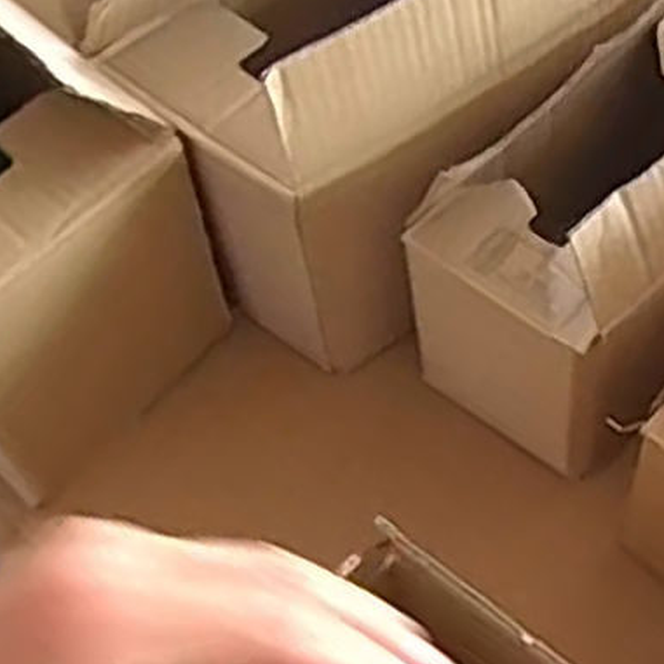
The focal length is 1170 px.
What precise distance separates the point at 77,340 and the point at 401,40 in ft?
0.78

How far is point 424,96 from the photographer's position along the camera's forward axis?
47.8 cm

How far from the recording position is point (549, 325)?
47.2cm

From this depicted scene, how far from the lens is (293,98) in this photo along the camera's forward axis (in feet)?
1.46

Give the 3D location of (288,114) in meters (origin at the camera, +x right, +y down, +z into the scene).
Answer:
(-0.016, -0.084, 0.449)

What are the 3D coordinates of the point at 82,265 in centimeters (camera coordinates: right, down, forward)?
(-10.0, -2.8, 49.5)

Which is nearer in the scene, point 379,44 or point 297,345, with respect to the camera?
point 379,44

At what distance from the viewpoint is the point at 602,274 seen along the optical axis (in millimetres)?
449

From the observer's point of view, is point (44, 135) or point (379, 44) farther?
point (44, 135)

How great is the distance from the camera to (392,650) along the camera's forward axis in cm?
29.6

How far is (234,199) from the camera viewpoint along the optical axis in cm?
53.8

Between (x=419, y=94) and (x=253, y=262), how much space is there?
13.2cm

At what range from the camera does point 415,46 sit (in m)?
0.46

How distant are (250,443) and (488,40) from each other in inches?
9.84

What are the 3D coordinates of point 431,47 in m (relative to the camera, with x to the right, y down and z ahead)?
(0.040, -0.115, 0.464)

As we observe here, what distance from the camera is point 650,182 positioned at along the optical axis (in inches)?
17.44

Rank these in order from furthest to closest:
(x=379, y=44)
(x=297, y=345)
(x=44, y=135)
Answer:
(x=297, y=345) > (x=44, y=135) > (x=379, y=44)

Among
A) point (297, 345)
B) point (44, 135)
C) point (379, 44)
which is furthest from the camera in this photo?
point (297, 345)

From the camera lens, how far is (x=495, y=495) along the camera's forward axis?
588mm

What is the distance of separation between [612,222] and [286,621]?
8.97 inches
